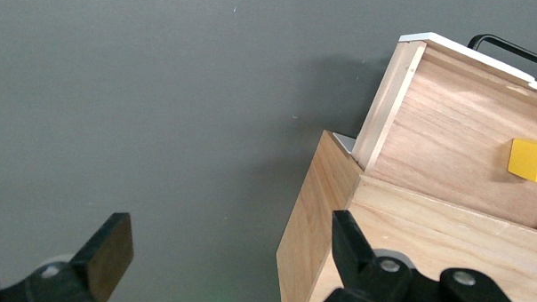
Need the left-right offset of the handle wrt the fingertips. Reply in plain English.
Estimate: 31.0 centimeters right.
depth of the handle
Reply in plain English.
About 42.8 centimeters.
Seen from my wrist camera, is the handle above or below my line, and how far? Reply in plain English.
Offset is 11.9 centimeters up.
